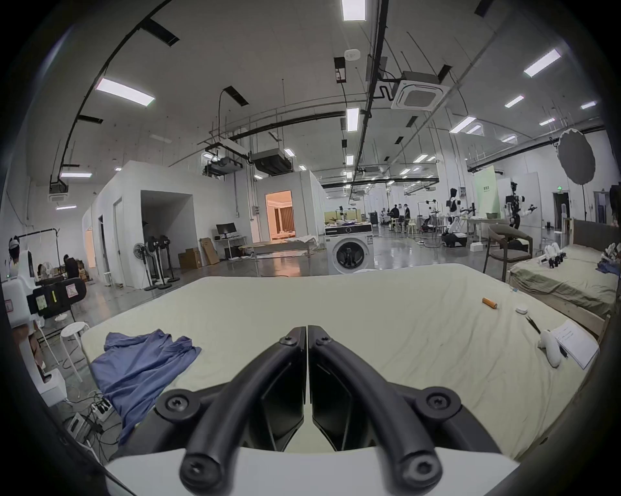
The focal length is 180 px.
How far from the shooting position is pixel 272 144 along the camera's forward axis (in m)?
8.00

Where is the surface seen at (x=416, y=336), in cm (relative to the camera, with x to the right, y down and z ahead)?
(30.9, 25.9, 44.0)

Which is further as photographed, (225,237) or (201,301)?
(225,237)

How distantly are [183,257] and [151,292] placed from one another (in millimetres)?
2369

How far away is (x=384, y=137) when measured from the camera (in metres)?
7.85

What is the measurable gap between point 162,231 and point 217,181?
9.248ft

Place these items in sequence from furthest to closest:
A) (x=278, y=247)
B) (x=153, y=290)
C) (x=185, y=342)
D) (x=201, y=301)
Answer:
(x=153, y=290) > (x=278, y=247) > (x=201, y=301) > (x=185, y=342)

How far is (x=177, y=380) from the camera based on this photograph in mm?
318

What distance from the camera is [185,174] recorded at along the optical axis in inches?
180.08

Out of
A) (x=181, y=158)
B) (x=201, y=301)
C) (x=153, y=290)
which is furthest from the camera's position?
(x=181, y=158)

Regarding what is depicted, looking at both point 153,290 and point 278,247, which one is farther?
point 153,290

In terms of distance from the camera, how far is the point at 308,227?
23.936ft

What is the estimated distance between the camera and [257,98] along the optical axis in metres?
4.62

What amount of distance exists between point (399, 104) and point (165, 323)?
4.73m

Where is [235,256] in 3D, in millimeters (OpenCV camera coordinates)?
(-2653, 282, 6187)

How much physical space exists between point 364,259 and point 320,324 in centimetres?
175.9

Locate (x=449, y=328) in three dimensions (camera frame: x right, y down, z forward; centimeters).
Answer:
(42.4, 24.7, 42.3)

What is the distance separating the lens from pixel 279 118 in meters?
5.92

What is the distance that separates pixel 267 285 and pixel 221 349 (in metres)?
0.65

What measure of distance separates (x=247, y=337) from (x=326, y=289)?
0.50 m

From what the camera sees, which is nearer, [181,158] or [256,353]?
[256,353]

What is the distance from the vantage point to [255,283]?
115.7cm

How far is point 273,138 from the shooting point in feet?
25.12
